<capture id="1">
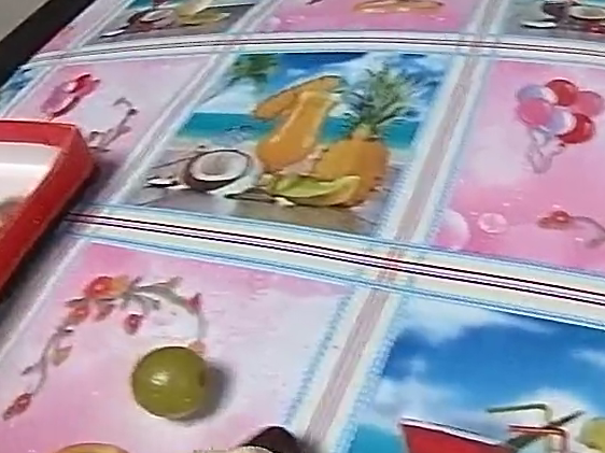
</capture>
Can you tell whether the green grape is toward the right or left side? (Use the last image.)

left

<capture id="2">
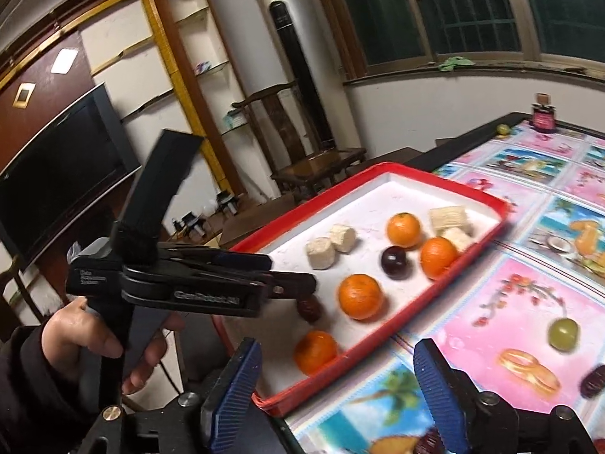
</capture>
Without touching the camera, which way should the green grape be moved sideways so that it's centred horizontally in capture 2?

left

